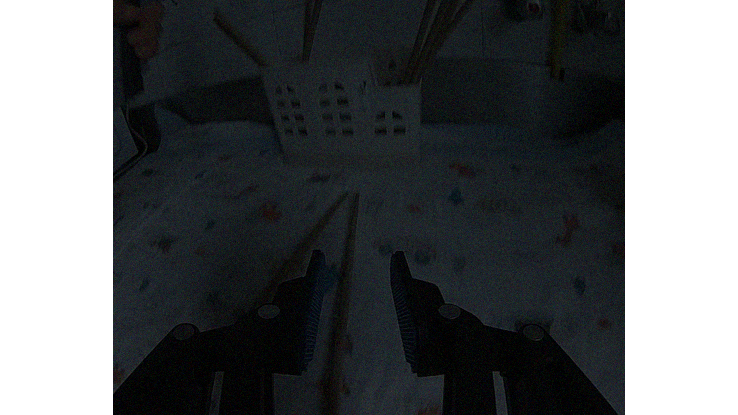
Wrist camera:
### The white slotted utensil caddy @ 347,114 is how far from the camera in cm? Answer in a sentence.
The depth of the white slotted utensil caddy @ 347,114 is 31.5 cm.

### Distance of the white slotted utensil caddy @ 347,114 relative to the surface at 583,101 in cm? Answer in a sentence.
The straight-line distance between the surface at 583,101 and the white slotted utensil caddy @ 347,114 is 38.2 cm.

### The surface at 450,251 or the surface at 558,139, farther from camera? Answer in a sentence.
Of the surface at 450,251 and the surface at 558,139, the more distant from the viewpoint is the surface at 558,139.

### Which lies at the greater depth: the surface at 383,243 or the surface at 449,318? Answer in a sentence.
Of the surface at 383,243 and the surface at 449,318, the one sitting further away is the surface at 383,243.

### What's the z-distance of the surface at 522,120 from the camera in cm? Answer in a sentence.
In camera coordinates, the surface at 522,120 has a depth of 39.1 cm.

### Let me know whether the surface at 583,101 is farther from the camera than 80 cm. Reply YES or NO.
NO.

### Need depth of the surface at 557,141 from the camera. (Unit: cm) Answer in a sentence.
The surface at 557,141 has a depth from the camera of 37.1 cm.

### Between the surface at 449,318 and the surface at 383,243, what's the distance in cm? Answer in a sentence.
The real-world distance between the surface at 449,318 and the surface at 383,243 is approximately 18.2 cm.

